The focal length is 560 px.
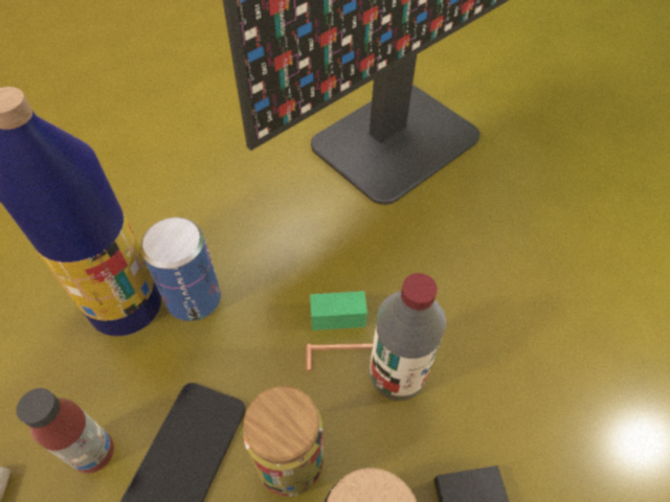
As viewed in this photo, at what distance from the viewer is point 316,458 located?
0.494 metres

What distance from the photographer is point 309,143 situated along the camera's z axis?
2.747 ft

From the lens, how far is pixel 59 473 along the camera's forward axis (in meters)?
0.563

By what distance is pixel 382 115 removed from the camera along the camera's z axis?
0.783 metres

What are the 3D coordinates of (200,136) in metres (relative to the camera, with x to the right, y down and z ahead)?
(-0.204, -0.174, 0.844)

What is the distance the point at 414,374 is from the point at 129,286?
312 millimetres

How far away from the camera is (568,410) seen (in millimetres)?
605

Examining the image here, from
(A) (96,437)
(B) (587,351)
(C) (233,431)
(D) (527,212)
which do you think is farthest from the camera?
(D) (527,212)

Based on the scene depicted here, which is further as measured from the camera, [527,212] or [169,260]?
[527,212]

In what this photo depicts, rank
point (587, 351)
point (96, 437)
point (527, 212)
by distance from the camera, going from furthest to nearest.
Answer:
point (527, 212)
point (587, 351)
point (96, 437)

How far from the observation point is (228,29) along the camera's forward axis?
1.646ft

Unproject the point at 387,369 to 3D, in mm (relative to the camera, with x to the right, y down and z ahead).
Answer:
(53, 119, 555)

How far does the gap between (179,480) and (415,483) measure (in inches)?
9.26

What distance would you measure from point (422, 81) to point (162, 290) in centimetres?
56.3

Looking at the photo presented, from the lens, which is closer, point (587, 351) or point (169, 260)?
point (169, 260)

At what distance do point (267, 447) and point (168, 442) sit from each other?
171 millimetres

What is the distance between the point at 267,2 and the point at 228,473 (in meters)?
0.458

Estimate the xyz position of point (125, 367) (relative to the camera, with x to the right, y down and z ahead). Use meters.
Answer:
(-0.237, 0.132, 0.629)

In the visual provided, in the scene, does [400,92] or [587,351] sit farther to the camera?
[400,92]

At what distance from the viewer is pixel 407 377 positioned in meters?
0.554

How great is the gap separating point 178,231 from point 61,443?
22.7cm

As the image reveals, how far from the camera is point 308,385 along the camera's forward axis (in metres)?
0.619

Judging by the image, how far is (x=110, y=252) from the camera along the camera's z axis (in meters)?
0.541
